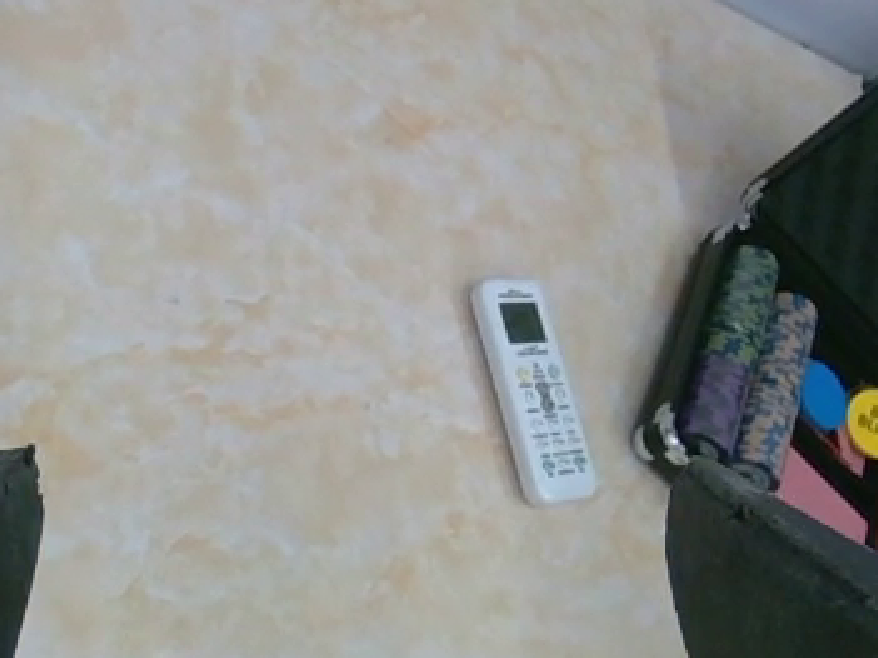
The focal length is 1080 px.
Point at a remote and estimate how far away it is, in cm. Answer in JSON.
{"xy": [534, 394], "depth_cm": 61.2}
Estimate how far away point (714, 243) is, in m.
0.754
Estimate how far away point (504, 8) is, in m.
0.754
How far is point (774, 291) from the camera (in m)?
0.752
